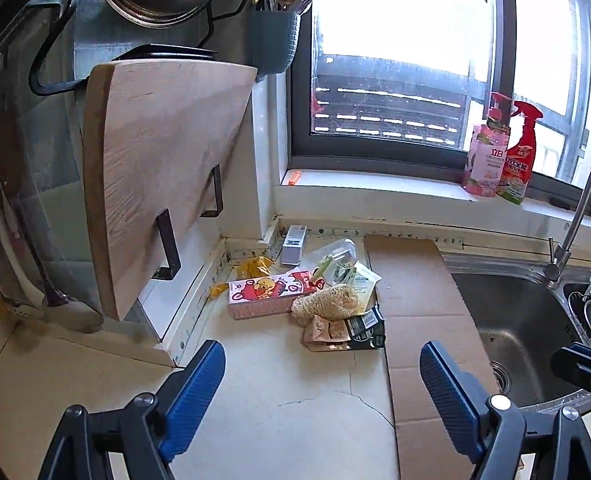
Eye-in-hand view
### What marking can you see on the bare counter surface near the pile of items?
A thin, dark crack

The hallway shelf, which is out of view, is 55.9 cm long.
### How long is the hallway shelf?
The hallway shelf is 55.9 cm long.

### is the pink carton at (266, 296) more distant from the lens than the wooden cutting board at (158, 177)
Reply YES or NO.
YES

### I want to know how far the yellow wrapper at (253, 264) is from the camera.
46.3 centimetres

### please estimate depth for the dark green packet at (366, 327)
33.9 centimetres

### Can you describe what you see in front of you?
A kitchen counter with a small pile of packets and boxes in the corner, a sink on the right, a wooden board on the left and two bottles on the windowsill.

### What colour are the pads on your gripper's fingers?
The pads on my gripper's fingers are blue.

